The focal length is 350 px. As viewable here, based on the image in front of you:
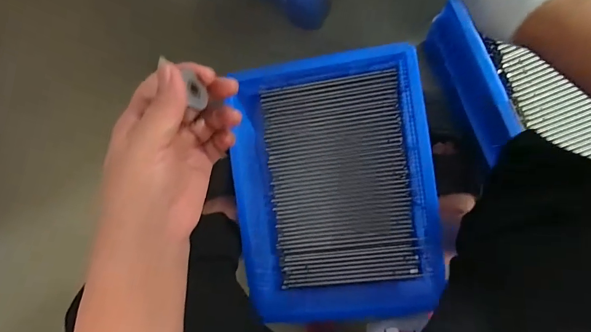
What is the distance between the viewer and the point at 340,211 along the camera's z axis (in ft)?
2.13

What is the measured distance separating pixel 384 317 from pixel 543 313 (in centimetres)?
23.2

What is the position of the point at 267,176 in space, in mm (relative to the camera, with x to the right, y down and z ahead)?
(-53, 20, 657)

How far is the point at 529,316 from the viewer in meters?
0.42

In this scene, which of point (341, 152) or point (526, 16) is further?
point (341, 152)

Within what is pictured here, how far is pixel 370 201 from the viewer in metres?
0.64

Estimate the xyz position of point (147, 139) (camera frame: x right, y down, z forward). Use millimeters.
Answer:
(-96, -17, 227)

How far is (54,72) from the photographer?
122.3 cm

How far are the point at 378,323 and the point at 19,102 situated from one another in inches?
51.16

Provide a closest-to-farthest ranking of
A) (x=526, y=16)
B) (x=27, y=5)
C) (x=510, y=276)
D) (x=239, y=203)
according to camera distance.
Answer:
(x=526, y=16)
(x=510, y=276)
(x=239, y=203)
(x=27, y=5)

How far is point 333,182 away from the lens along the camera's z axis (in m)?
0.66

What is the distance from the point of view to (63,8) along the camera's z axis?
119.7 cm

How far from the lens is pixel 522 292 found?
1.414 ft

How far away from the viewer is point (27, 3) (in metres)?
1.12

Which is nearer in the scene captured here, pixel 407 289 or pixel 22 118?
pixel 407 289

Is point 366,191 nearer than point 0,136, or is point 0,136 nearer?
point 366,191

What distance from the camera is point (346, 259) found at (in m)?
0.64

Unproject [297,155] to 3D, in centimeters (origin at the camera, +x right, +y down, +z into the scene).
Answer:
(0.5, -1.9, 65.9)

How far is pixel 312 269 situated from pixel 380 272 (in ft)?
0.41

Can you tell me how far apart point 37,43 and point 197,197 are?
125.1cm

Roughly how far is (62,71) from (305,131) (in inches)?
41.86

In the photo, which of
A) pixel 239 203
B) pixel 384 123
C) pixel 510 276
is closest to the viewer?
pixel 510 276

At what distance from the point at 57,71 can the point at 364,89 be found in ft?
3.78
